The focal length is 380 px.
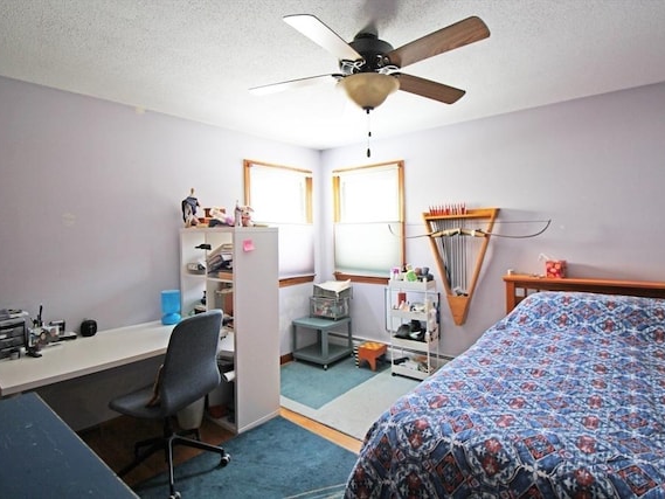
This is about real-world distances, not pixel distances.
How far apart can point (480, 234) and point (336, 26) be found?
2.21 metres

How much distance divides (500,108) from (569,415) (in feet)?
8.36

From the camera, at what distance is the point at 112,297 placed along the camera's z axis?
2.87m

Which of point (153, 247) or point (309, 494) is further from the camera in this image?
point (153, 247)

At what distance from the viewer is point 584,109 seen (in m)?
2.92

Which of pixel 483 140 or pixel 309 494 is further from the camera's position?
pixel 483 140

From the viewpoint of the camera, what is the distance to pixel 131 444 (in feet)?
8.53

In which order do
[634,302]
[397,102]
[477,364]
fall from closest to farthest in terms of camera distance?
[477,364] → [634,302] → [397,102]

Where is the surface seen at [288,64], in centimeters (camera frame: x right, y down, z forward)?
(-26, -111, 227)

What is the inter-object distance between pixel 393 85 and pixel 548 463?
161 cm

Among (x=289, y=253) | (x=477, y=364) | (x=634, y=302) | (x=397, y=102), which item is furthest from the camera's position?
(x=289, y=253)

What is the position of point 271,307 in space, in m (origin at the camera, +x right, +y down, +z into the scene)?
(-0.46, 0.44, 2.87)

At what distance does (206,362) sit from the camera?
7.47 feet

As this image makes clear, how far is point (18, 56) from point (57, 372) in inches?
68.9

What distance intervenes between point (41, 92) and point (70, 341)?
5.47 feet

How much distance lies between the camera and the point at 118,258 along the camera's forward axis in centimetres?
291

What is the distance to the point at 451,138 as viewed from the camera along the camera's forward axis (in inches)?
142

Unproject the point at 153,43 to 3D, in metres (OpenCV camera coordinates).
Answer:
(-0.94, -1.08, 2.01)

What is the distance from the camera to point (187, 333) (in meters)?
2.07

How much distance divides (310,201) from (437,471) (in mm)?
3530

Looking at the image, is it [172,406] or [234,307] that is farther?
[234,307]

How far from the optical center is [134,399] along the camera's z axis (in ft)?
7.21

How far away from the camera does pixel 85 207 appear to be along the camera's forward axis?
9.00ft
